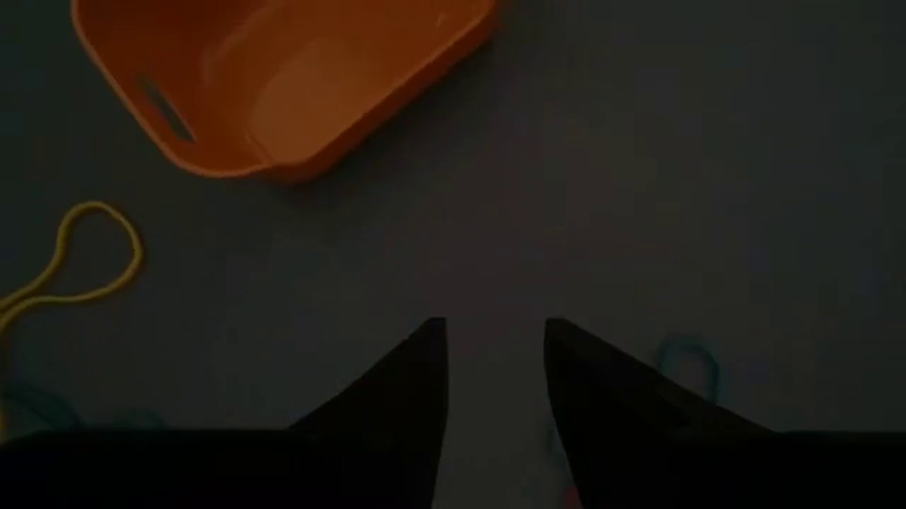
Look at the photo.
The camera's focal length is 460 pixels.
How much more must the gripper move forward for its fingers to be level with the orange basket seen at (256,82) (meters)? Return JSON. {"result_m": 0.137}
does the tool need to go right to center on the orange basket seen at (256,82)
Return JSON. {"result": false}
